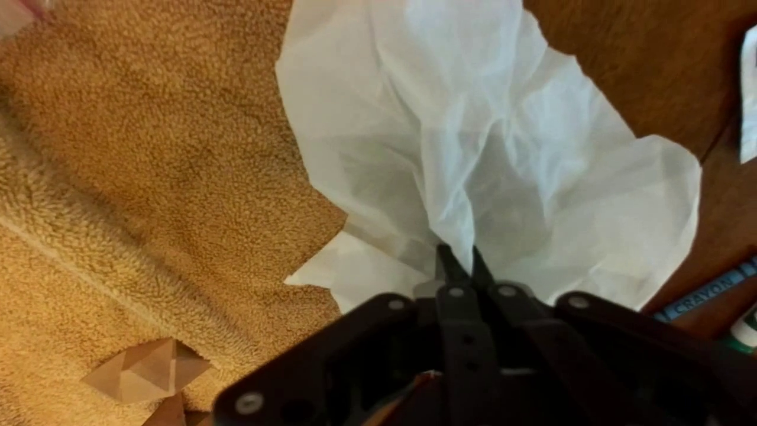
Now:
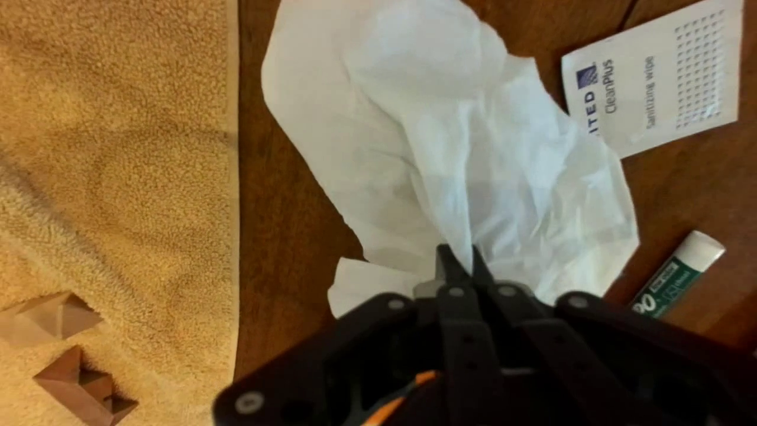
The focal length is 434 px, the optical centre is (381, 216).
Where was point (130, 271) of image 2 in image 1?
[237, 311]
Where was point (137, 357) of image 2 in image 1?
hidden
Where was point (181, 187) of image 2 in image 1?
[294, 218]
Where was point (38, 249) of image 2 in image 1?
[147, 305]
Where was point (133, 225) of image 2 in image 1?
[241, 263]
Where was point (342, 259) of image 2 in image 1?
hidden
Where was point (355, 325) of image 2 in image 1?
on the gripper
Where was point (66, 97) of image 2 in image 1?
[169, 132]
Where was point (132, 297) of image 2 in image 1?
[239, 338]
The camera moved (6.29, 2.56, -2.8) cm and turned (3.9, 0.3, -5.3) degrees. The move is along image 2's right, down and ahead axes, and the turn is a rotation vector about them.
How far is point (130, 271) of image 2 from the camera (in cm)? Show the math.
Match in image 1: (237, 311)
Lens distortion: small
Without the rotation = (237, 311) rotated by (-3.9, -0.3, 5.3) degrees = (222, 328)
Disparity in x = 222 - 130 = 92 px
Pixels from centre = 222 - 381 = -159 px
Depth = (focal length * move right - pixels from centre * move ahead) / disparity = (434 * 6.29 - (-159) * (-2.8)) / 92 = (2729.86 - 445.2) / 92 = 2284.66 / 92 = 24.8 cm
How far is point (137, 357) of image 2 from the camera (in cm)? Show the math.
Match in image 1: hidden, so can't triangulate
Depth by eye: about 27.4 cm
